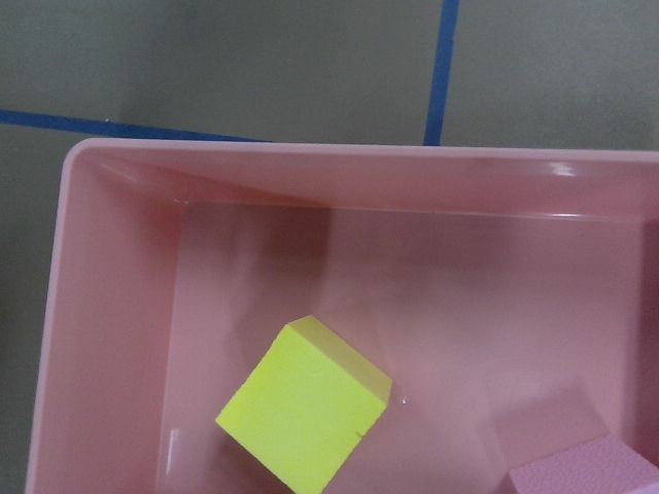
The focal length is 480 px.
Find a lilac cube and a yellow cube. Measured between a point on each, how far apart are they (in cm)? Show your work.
Lilac cube: pixel (582, 468), depth ≈ 23.6 cm
Yellow cube: pixel (304, 417), depth ≈ 22.4 cm
Offset across the image ≈ 14.1 cm
Depth offset = 23.6 - 22.4 = 1.2 cm
Straight-line distance = √(offset across the image² + depth offset²) = √(14.1² + 1.2²) = 14.2 cm
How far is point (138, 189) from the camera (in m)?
0.263
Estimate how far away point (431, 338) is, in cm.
27.6
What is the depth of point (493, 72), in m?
0.284
